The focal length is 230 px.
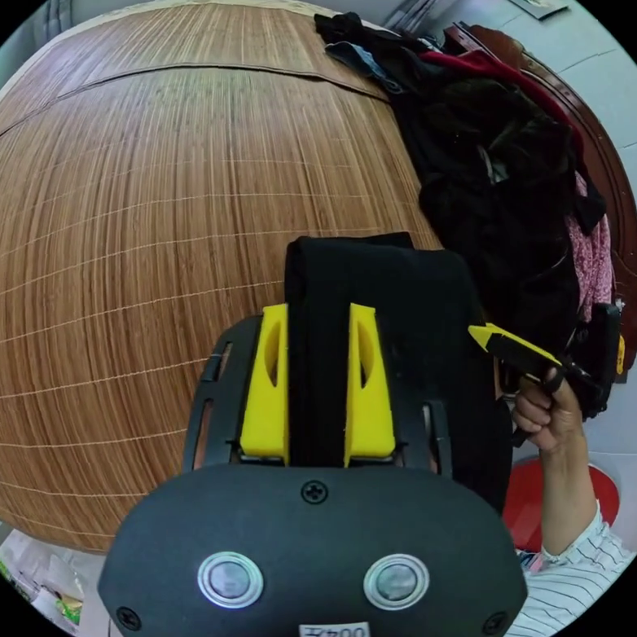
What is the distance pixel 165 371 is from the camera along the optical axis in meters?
0.208

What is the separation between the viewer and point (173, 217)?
0.223 m

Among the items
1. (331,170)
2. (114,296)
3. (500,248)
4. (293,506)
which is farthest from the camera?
(500,248)

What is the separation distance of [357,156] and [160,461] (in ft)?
1.736

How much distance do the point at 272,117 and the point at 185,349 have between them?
1.232 feet

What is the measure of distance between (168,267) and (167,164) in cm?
14.8

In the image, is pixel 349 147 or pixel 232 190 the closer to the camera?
pixel 232 190

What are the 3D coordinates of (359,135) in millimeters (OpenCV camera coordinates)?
(81, -351, 354)

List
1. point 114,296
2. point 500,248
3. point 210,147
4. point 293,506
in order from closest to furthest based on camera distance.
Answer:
point 293,506 → point 114,296 → point 210,147 → point 500,248

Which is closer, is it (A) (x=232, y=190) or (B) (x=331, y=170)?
(A) (x=232, y=190)

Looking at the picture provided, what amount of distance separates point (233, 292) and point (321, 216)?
0.162m

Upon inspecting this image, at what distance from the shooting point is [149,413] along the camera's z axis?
7.69 inches

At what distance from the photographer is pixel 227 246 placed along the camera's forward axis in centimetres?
24.9

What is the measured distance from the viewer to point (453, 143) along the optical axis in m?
0.410

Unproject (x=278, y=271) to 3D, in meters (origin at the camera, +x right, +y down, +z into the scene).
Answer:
(-0.048, -0.057, 0.272)

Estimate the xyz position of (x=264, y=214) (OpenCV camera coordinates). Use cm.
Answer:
(-6.9, -13.3, 27.1)

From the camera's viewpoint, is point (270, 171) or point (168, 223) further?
point (270, 171)

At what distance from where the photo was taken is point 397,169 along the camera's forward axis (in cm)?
38.2

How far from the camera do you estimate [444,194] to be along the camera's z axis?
38.5cm

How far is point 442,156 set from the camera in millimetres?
411

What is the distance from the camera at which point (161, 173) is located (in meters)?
0.217

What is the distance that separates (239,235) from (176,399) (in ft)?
0.660

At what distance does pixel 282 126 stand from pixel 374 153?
7.08 inches
